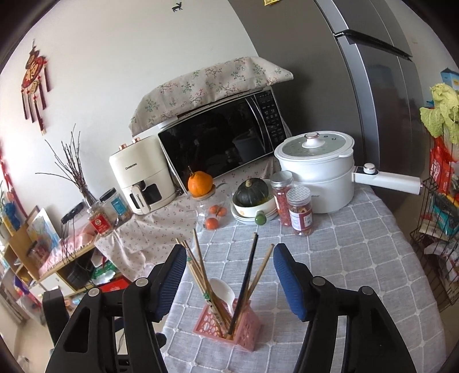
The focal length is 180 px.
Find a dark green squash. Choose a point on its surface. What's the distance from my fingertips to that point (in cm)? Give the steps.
Where the fingertips would meet: at (232, 250), depth ≈ 12.9 cm
Dark green squash: at (252, 192), depth ≈ 51.5 cm
Ahead = object depth - fingertip depth = 51.5 - 12.9 = 38.6 cm
Right of the fingertips ≈ 6.3 cm
Down from the fingertips ≈ -6.5 cm
Distance = √(ahead² + right² + down²) = √(38.6² + 6.3² + (-6.5)²) = 39.6 cm
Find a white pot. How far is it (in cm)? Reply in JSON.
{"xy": [319, 159], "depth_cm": 35.6}
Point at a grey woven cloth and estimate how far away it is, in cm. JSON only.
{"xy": [356, 246], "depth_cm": 32.5}
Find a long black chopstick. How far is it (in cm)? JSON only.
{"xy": [244, 288], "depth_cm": 20.9}
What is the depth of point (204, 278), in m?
0.251
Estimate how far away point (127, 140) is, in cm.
77.6
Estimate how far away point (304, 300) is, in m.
0.066
